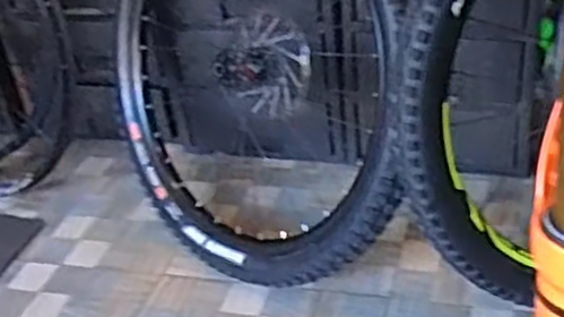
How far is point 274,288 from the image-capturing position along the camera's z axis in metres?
1.267

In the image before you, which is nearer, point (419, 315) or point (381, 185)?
point (381, 185)

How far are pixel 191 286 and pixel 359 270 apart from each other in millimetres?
281

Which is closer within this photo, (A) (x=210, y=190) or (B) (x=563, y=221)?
(B) (x=563, y=221)

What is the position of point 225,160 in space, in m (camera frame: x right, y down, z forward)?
(-0.115, 0.003, 1.642)

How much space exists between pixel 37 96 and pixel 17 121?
0.266 feet

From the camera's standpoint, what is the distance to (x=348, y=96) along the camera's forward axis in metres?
1.493

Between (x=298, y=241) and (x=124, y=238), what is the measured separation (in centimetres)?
39.6

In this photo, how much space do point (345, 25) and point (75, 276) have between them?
25.72 inches

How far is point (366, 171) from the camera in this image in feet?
3.569

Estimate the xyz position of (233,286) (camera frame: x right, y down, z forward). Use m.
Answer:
(-0.077, 0.207, 1.296)

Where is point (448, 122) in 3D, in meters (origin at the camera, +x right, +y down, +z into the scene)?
(0.213, -0.045, 0.981)

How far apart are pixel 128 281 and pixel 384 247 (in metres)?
0.444

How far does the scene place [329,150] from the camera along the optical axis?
1538 mm

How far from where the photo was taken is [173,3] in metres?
1.445

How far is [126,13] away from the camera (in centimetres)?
142.3

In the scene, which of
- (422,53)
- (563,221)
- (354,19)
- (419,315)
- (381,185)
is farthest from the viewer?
(354,19)

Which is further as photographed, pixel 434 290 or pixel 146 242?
pixel 146 242

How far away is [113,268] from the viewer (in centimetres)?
142.7

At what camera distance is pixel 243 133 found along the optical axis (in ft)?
4.366

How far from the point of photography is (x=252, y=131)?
1323 millimetres

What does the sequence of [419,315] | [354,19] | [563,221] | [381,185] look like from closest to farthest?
[563,221], [381,185], [419,315], [354,19]

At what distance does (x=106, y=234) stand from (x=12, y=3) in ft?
1.663
